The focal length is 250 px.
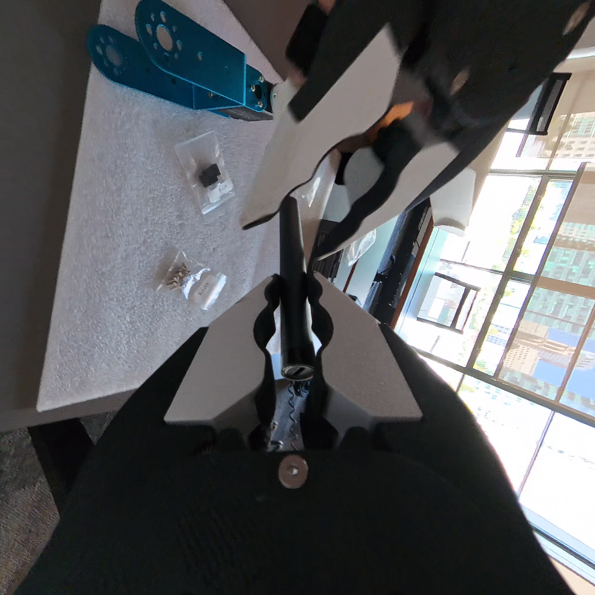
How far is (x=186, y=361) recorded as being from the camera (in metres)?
0.080

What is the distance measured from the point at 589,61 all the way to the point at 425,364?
4.887 meters

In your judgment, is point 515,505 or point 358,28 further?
point 358,28

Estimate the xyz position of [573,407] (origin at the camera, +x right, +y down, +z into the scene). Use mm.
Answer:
(2739, 1096, 2477)

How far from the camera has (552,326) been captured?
8.700ft

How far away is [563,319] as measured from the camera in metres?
2.619

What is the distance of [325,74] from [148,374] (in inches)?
9.88

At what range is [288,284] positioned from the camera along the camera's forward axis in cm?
13.9

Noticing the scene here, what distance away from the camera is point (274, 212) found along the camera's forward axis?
133mm

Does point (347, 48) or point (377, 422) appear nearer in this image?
point (377, 422)

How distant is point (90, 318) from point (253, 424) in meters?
0.171

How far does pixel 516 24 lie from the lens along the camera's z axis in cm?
8.9

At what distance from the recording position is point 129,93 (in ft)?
0.514

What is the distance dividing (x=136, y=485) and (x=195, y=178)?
0.210 m

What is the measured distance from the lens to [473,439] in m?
0.059

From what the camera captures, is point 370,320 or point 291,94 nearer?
point 370,320

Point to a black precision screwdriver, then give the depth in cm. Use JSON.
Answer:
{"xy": [291, 306], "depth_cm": 12.8}

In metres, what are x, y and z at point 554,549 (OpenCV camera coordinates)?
(2.365, 2.319, 2.299)
